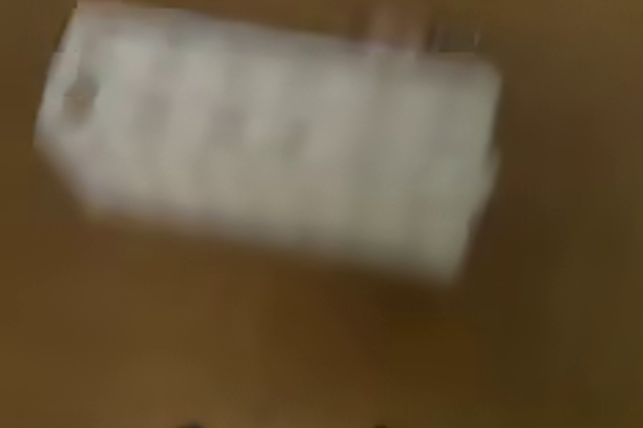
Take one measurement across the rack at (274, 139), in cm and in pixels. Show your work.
Real span ≈ 18.4 cm
Opposite edges: (47, 82), (496, 171)
Apparent span = √((496 − 47)² + (171 − 82)²) = 458 px
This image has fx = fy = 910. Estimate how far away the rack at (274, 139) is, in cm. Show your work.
Distance from the camera = focal length × real span ÷ apparent span = 910 × 18.4 ÷ 458 = 36.6 cm
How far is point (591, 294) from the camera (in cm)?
41.2
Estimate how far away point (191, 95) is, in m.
0.362
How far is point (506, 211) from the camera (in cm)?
43.0
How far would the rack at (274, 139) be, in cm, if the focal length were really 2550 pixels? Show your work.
Distance from the camera = focal length × real span ÷ apparent span = 2550 × 18.4 ÷ 458 = 102.4 cm
